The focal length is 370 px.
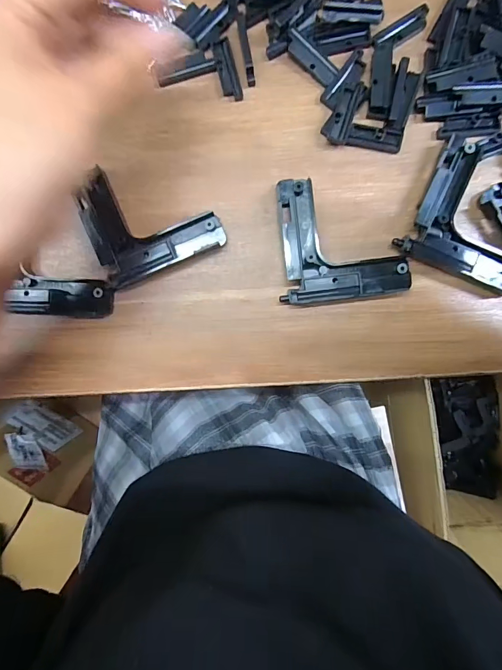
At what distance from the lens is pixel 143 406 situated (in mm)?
429

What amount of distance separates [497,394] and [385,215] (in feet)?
2.326

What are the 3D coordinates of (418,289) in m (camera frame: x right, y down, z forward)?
(0.103, -0.028, 0.229)

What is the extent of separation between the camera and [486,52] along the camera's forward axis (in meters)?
0.214

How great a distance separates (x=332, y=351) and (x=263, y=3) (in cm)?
21.0

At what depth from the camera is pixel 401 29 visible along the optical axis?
220 mm

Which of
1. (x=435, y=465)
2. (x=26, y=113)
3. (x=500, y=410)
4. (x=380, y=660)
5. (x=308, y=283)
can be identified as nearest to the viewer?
(x=26, y=113)

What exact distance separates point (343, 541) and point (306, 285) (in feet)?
0.481

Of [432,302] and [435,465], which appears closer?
[432,302]

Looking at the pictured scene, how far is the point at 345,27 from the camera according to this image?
0.722 ft

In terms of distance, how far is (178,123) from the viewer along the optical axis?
0.755 ft

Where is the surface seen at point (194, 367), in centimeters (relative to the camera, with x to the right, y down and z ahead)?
(-3.6, 2.1, 23.8)

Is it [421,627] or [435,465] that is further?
[435,465]

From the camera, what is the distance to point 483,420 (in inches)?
29.85

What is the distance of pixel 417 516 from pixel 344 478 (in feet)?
1.313

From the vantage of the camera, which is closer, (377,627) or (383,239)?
(377,627)

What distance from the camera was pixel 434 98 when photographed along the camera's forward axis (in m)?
0.216

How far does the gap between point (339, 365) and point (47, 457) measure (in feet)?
2.421

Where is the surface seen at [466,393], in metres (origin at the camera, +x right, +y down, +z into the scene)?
(0.445, 0.120, 0.771)

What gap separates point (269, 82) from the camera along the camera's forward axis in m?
0.229

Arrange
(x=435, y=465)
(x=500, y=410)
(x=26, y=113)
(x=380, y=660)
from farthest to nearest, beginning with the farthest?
(x=500, y=410) > (x=435, y=465) > (x=380, y=660) > (x=26, y=113)

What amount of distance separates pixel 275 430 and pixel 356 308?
16.6 cm

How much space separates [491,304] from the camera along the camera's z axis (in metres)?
0.229
